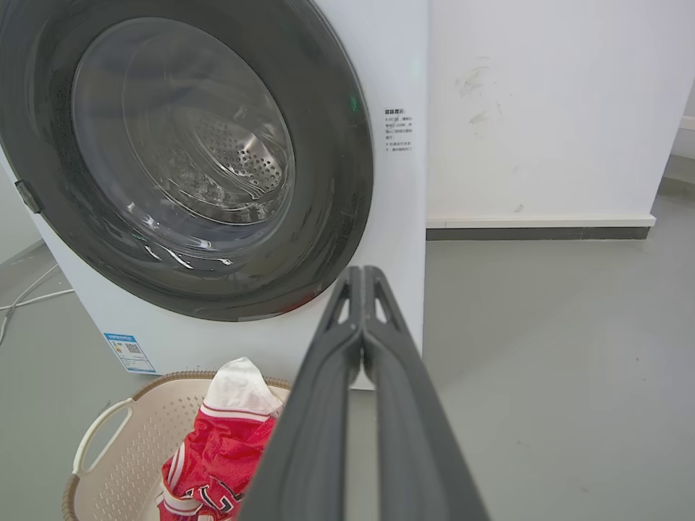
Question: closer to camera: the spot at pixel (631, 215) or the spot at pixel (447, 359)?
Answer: The spot at pixel (447, 359)

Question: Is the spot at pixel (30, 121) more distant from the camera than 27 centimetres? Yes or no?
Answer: Yes

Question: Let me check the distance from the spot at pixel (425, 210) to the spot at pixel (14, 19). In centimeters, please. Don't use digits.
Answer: Fifty centimetres

